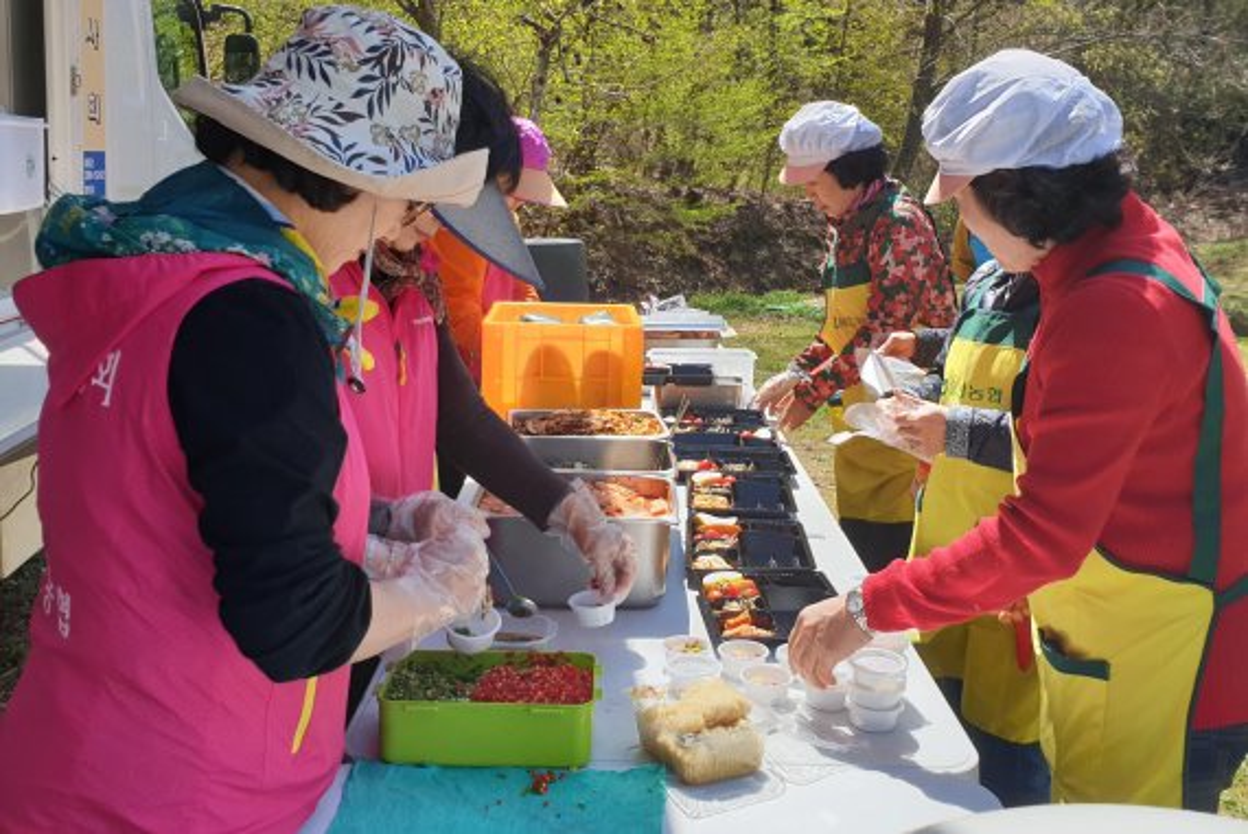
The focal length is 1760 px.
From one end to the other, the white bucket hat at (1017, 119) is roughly 0.9 feet.
